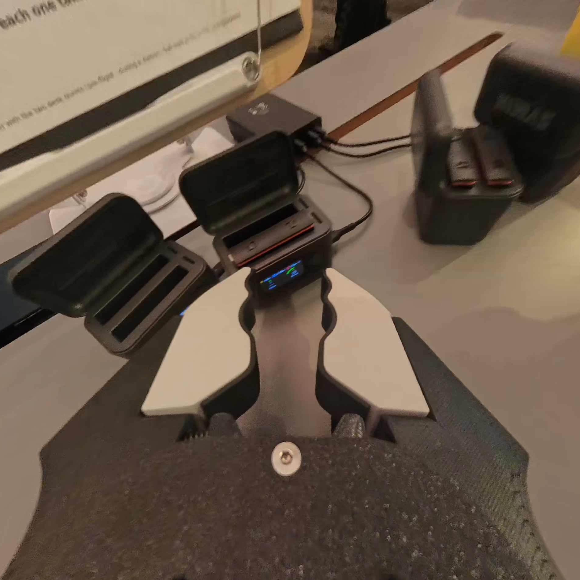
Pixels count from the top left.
closer to viewer point <413, 539> vs point <514, 405> ... Point <413, 539>.
spatial distance point <539, 41> to point <413, 539> ... 55.6cm.
point <237, 125> distance from lens ... 28.9cm.
point <577, 78>–point <249, 231> distance ... 20.4cm.
